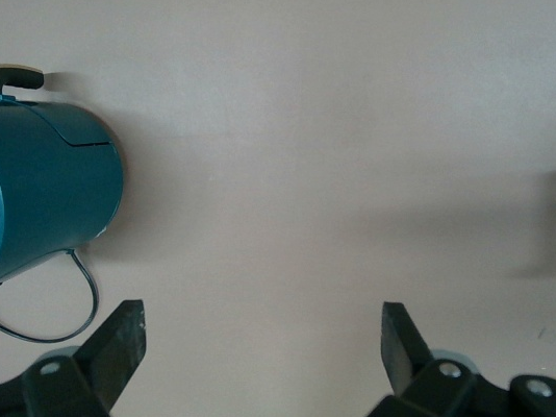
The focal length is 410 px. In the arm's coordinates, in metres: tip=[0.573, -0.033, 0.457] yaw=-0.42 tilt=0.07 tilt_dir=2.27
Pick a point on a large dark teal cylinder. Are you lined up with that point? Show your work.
Large dark teal cylinder: pixel (39, 176)
Going straight down, the gripper lands at: (300, 197)
Offset right in the picture ≈ -0.281 m
Offset up in the picture ≈ 0.051 m
Picture right, in the arm's axes = (cos(yaw), sin(yaw)) = (cos(-0.42), sin(-0.42)) = (0.913, -0.408)
Picture up, in the arm's axes = (-sin(yaw), cos(yaw)) = (0.408, 0.913)
Move = offset right × picture right + offset up × picture up = -0.281 × (0.913, -0.408) + 0.051 × (0.408, 0.913) = (-0.236, 0.161) m
Target = tip + move = (0.573, -0.033) + (-0.236, 0.161) = (0.337, 0.128) m
Distance to move = √((-0.236)² + 0.161²) = 0.286 m
Lined up (within 0.02 m)? 0.286 ≥ 0.02, so no
